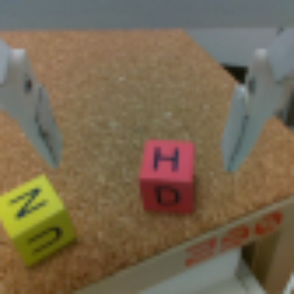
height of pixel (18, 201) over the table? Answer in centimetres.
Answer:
3.6
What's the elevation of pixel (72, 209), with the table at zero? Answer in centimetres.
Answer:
0.0
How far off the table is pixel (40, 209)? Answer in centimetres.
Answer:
3.6
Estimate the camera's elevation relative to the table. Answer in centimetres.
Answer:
22.0
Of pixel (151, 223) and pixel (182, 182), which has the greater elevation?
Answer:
pixel (182, 182)
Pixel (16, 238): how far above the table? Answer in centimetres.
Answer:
3.2
